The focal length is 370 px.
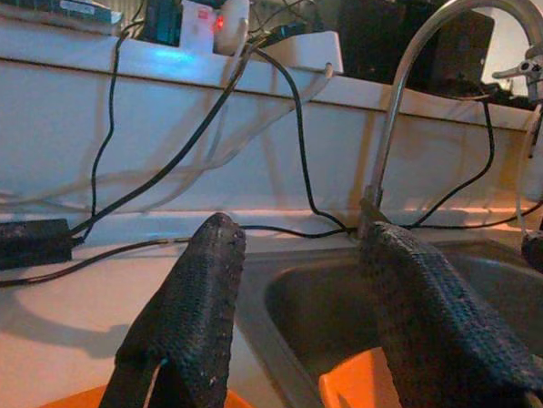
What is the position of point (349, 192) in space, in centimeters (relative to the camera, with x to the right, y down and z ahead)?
(12.7, -1.8, 59.5)

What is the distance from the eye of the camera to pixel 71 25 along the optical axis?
0.352 metres

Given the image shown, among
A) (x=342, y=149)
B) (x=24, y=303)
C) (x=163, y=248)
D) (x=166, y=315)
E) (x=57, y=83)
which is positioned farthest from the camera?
(x=342, y=149)

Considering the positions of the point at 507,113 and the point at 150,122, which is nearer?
the point at 150,122

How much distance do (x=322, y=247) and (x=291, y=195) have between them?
9.0 cm

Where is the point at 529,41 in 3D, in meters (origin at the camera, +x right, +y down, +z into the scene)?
(0.258, -0.162, 0.367)

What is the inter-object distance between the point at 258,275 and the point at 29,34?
339mm

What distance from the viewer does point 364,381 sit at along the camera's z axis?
0.203 m

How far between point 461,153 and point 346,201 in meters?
0.251

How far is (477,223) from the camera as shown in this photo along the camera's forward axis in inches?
27.96

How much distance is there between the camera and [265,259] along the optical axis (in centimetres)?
46.8

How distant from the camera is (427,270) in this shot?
73mm

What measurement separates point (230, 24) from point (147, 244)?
28.6cm

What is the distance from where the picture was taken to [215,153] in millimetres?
477

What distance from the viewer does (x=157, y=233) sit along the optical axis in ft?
1.532

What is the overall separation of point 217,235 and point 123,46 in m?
0.371

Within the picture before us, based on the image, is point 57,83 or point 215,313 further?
point 57,83

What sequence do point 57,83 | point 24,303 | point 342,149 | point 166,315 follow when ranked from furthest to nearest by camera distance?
point 342,149 > point 57,83 > point 24,303 > point 166,315

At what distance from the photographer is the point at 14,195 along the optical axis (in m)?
0.397

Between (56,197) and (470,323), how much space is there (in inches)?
17.72

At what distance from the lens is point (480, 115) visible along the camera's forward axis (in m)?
0.628

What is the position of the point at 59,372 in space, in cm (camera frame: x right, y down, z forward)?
(-14.8, 11.8, 25.3)
